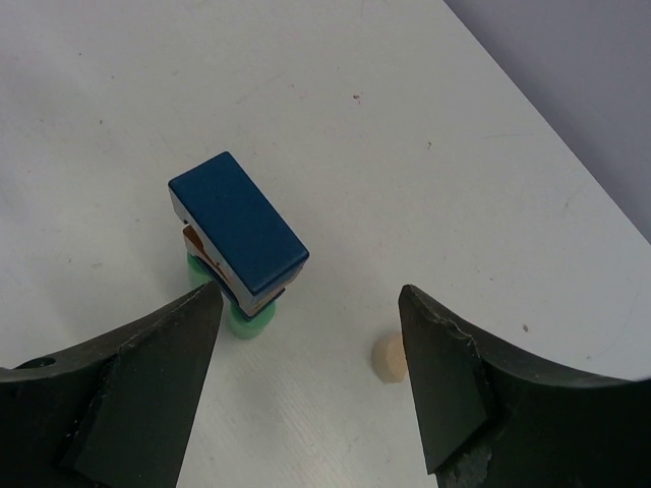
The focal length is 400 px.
**Roughly how much farther back than the blue block at x=239, y=222 is the green cylinder at x=249, y=323 in m? A rough figure will do.**
0.09 metres

**Report the depth value at the surface at x=387, y=359. Measure in m. A rough figure will do.**
0.30 metres

**Tell me if the surface at x=553, y=82 is nearer to the camera than 0.2 metres. True or false?**
false

**Checking: how far is the blue block at x=239, y=222 from the green cylinder at x=249, y=323 in m? A rough figure will do.**
0.11 metres

